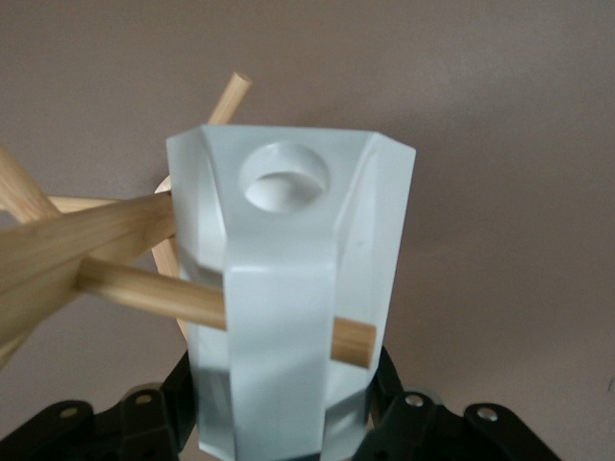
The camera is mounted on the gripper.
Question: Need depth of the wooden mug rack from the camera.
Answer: Looks like 13.0 cm.

